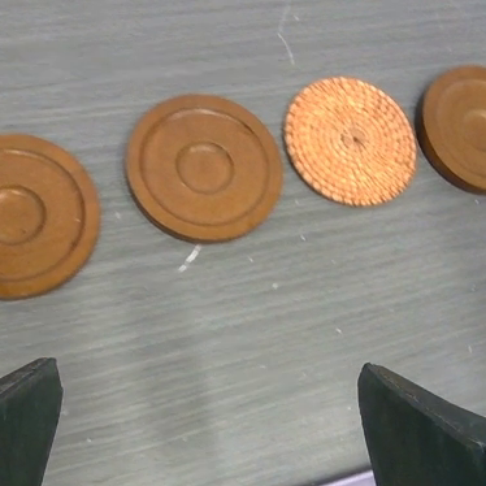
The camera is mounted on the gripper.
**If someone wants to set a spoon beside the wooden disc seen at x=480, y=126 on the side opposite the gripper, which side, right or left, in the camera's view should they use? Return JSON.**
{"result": "right"}

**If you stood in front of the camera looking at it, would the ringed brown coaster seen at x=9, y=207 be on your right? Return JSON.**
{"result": "yes"}

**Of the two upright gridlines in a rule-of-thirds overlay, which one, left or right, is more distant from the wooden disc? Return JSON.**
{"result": "left"}

